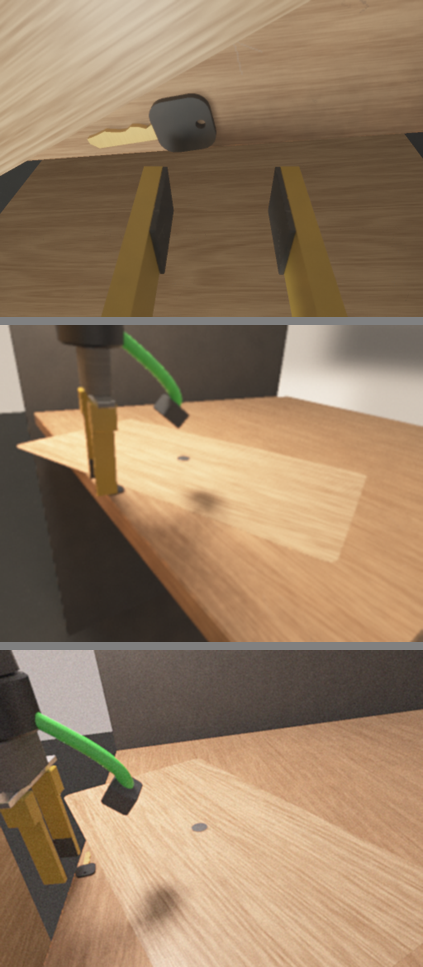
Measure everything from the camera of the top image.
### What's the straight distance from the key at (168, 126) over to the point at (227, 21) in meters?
0.043 meters

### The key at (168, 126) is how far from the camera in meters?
0.113 meters

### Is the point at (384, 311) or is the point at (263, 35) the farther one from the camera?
the point at (384, 311)

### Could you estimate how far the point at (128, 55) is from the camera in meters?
0.100 meters

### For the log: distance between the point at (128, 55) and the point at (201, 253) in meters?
0.432 meters

